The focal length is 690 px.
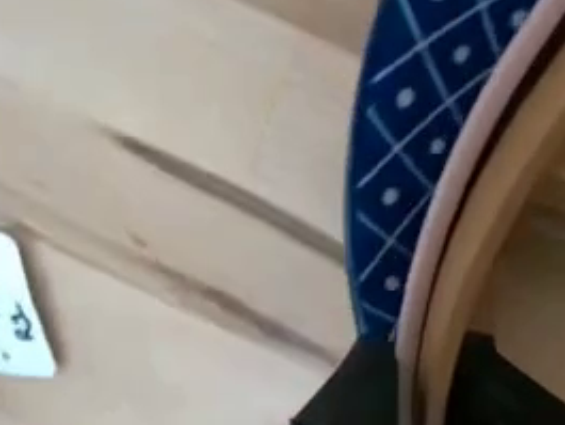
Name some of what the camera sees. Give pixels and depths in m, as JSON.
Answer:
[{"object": "blue patterned plate", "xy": [414, 101], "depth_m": 0.087}]

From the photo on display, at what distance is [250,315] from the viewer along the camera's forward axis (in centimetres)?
19.2

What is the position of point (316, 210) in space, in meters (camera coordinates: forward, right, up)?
(0.173, 0.009, 0.000)

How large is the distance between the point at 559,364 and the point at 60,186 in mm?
138

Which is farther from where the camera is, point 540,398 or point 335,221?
point 335,221

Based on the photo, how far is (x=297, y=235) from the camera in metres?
0.178

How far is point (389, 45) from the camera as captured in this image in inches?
3.34

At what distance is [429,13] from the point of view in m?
0.083

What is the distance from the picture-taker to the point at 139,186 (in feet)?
0.609

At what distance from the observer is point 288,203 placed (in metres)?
0.175

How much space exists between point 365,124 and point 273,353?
0.118m

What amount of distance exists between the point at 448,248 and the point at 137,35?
0.364 feet

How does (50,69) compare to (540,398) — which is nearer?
(540,398)

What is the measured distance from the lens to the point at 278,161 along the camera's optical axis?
17.1 cm

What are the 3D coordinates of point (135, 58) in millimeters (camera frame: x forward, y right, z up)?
(171, -34, 36)

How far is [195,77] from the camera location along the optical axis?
169 mm
